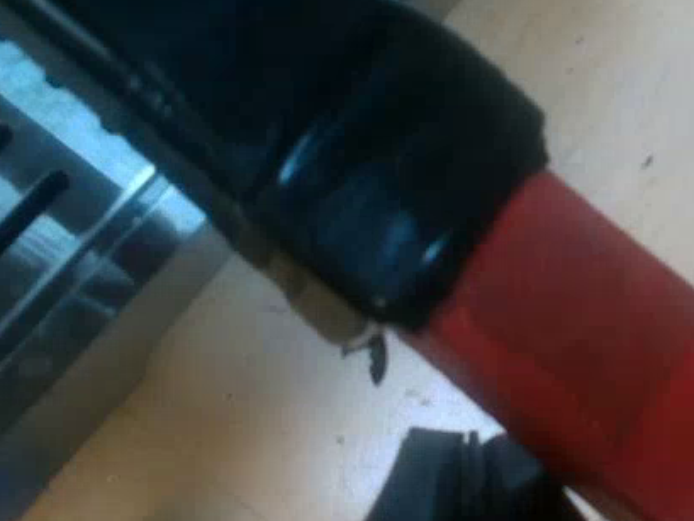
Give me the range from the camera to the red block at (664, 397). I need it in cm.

9.1 centimetres.

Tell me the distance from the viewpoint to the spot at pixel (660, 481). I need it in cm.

9.0 centimetres.

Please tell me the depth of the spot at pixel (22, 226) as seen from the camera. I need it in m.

0.229 metres.

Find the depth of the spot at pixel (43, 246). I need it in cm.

23.0 centimetres.

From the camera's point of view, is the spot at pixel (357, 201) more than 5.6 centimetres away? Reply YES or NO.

YES.

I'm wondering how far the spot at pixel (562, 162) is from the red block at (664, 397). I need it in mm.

221 millimetres.

